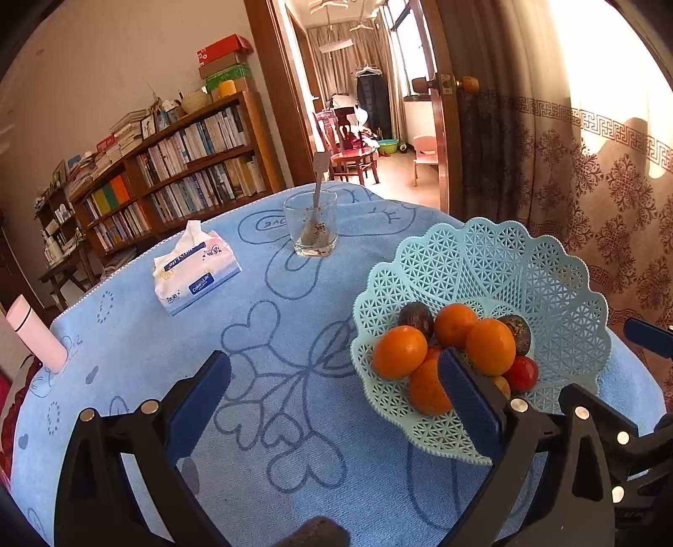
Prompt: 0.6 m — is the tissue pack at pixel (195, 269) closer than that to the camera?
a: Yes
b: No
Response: a

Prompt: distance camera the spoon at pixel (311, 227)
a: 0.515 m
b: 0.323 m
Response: b

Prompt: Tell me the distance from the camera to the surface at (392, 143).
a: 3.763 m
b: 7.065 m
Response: a

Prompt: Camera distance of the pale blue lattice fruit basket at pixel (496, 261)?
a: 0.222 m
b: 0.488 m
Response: a

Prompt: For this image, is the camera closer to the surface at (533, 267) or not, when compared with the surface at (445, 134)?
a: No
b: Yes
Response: b

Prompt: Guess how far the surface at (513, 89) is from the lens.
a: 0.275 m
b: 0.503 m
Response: b

